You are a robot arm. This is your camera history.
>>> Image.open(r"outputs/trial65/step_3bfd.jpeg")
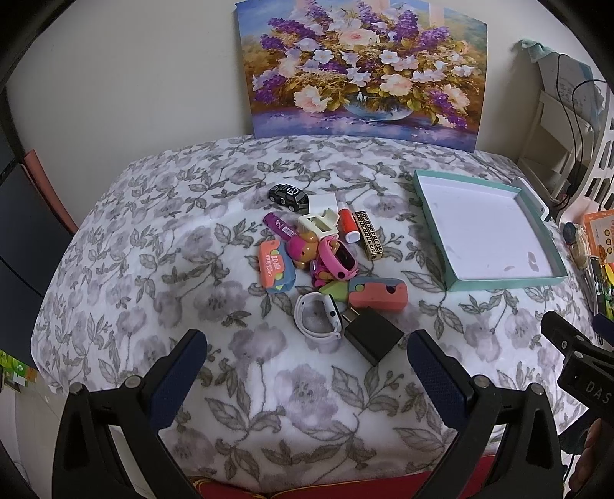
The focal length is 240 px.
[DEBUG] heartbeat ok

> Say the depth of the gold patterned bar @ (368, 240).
around 30.6 cm
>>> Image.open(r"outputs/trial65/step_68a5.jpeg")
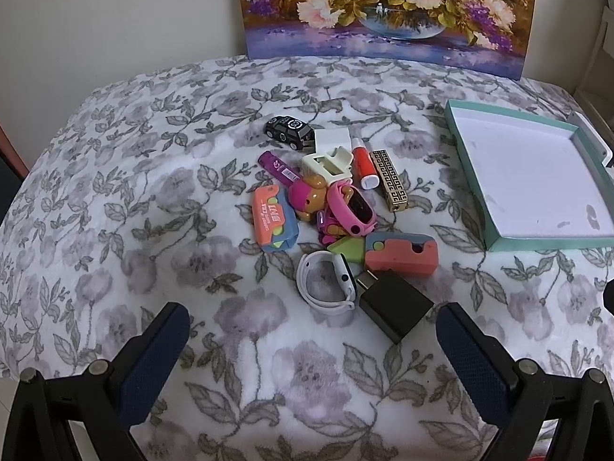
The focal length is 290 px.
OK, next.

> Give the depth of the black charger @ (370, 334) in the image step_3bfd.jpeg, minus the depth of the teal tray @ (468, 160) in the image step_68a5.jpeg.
-7.3 cm
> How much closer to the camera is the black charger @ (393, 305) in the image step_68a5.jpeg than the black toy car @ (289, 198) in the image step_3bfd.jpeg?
13.6 cm
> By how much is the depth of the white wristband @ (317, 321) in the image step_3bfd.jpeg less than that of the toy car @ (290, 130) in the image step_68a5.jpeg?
8.3 cm
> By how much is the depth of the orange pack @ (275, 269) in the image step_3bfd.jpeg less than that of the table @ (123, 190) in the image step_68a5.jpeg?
6.5 cm
